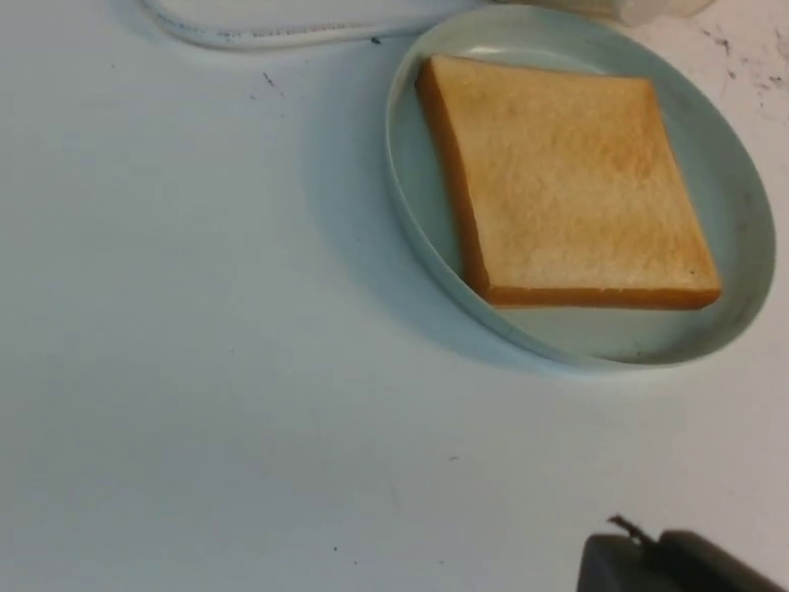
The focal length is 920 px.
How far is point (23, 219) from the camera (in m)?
0.325
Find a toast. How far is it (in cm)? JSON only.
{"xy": [570, 204], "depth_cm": 37.4}
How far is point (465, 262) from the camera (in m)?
0.360
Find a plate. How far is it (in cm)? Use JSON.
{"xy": [516, 35], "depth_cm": 42.1}
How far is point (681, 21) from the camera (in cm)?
48.7
